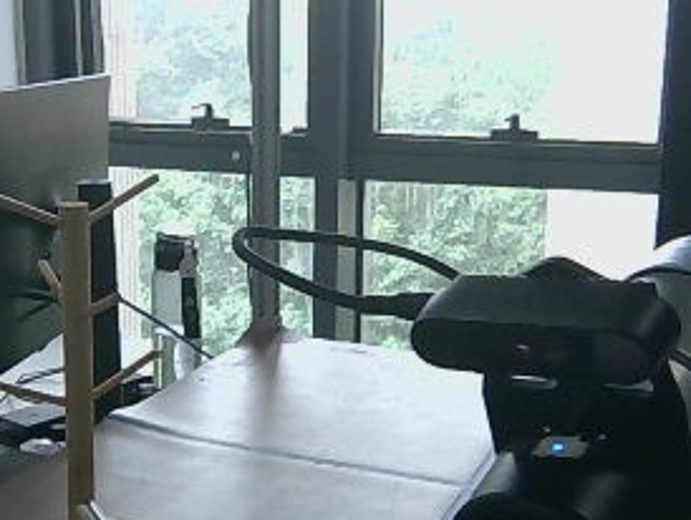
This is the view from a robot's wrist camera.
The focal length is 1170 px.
[INFO] the point at <437, 483> depth: 1.11m
[INFO] nearer the camera, the point at <606, 420> or the point at <248, 397>: the point at <606, 420>
[INFO] nearest pick (the point at <31, 326>, the point at <422, 97>): the point at <31, 326>
[INFO] the point at <371, 437>–the point at <248, 397> distance: 0.18m
[INFO] estimated depth of the point at <36, 301>: 1.39m
[INFO] the point at <36, 301> distance from the point at <422, 97>: 1.73m
[INFO] measured distance the point at <31, 326> to the point at <606, 420>: 1.06m
